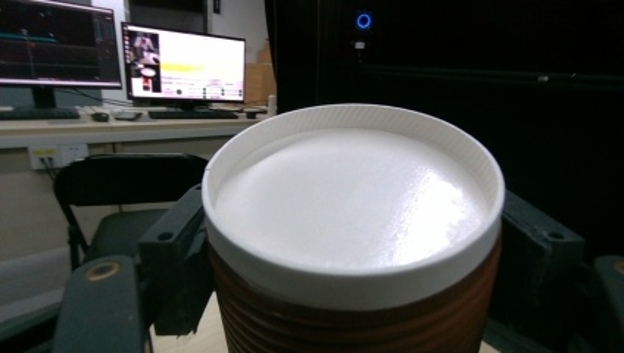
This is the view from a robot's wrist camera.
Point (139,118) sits 146.3 centimetres from the camera.
